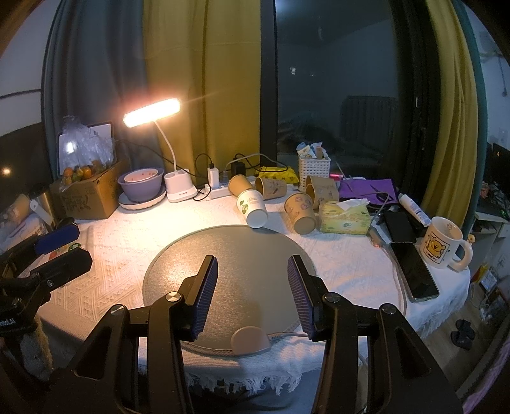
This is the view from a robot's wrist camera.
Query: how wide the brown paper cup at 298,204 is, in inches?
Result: 2.2 in
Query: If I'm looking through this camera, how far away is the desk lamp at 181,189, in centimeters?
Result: 63.6 cm
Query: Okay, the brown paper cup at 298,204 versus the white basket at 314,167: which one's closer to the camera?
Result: the brown paper cup
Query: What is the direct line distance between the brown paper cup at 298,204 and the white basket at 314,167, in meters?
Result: 0.218 m
